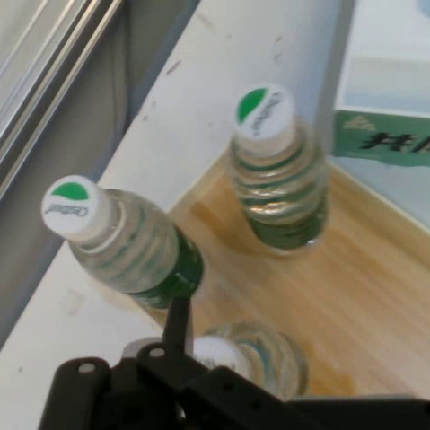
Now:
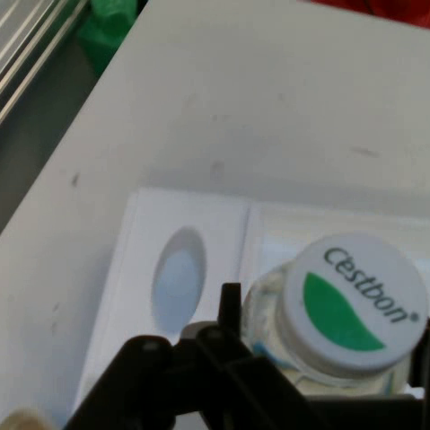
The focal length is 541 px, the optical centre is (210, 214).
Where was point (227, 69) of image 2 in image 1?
out of view
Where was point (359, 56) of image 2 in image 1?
out of view
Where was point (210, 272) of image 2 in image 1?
out of view
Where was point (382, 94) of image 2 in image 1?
out of view
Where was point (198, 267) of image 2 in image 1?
out of view
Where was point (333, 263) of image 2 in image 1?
out of view
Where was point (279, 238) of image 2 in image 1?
out of view
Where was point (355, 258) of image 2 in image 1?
out of view
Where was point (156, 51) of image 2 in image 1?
out of view
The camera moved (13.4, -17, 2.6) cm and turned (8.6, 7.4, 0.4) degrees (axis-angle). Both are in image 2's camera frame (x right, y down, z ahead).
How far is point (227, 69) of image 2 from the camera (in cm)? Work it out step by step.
Same point in image 1: out of view, so can't triangulate
Depth ≈ 59.9 cm
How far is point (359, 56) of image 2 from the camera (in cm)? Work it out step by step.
Same point in image 1: out of view, so can't triangulate
Depth ≈ 58.2 cm
